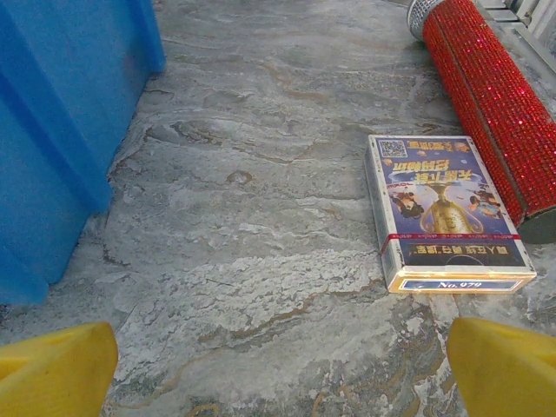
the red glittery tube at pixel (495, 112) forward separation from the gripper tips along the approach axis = 12 cm.
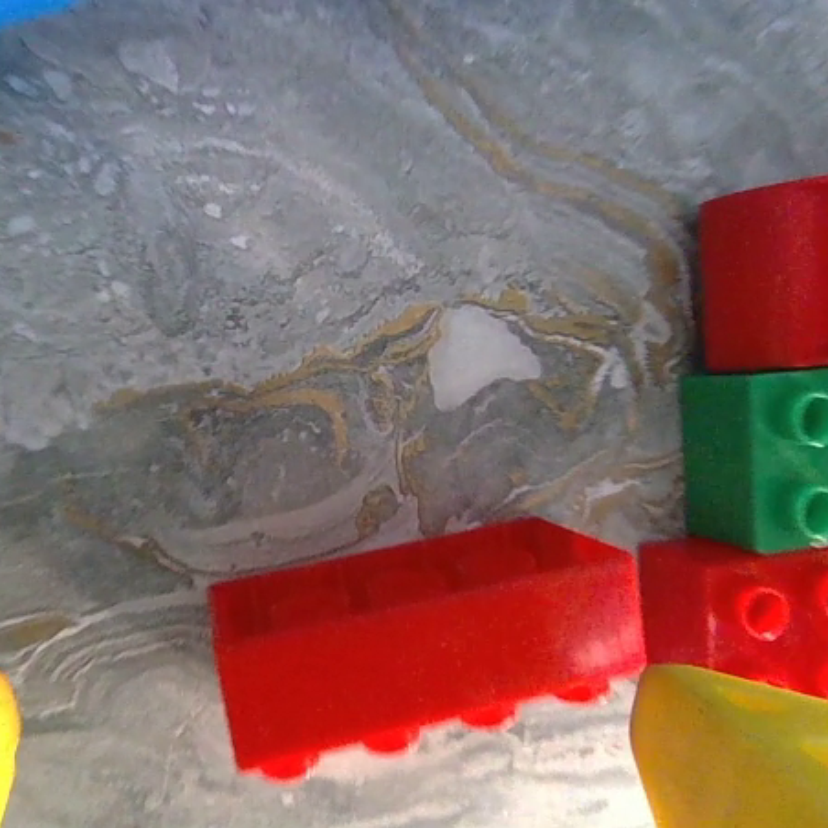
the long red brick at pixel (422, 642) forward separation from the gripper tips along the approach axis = 1 cm.
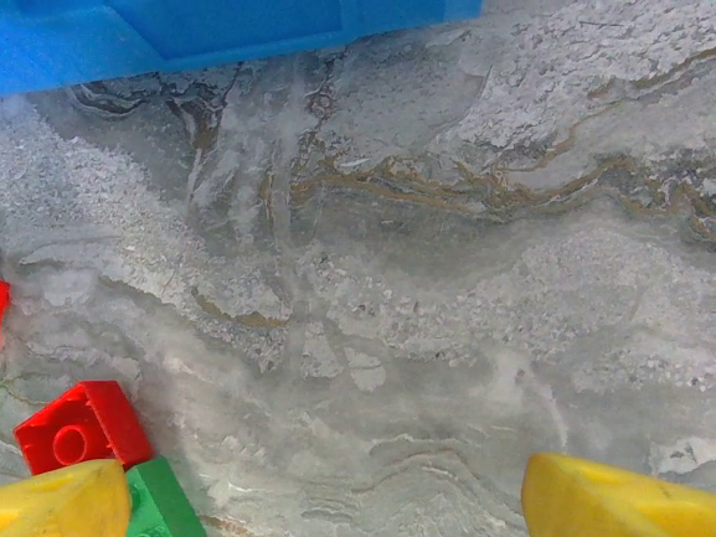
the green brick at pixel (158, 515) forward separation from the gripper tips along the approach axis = 4 cm.
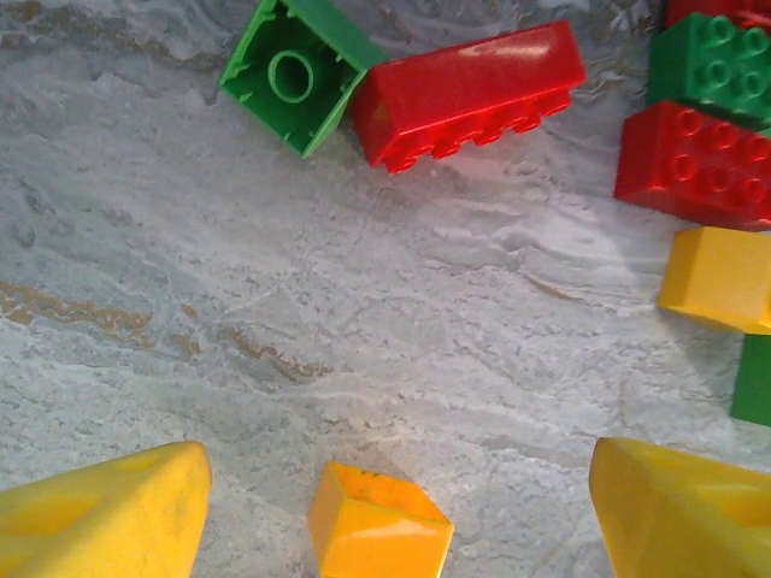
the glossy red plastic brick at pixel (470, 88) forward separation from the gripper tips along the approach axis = 7 cm.
